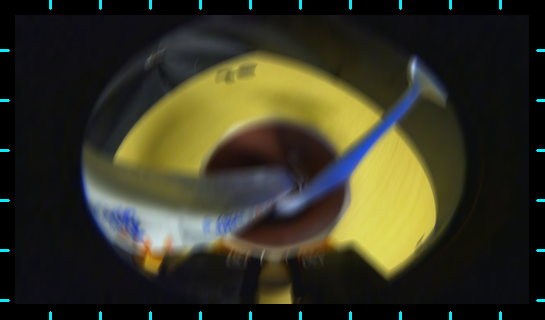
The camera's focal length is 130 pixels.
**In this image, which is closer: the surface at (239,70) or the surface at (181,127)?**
The surface at (181,127).

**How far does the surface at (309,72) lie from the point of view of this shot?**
Roughly 25 cm from the viewpoint.

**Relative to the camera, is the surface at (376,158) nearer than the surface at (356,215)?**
No.

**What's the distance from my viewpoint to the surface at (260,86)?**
It's 25 cm away.

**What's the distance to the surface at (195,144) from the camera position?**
22 cm, roughly.

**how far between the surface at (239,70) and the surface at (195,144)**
About 30 cm.

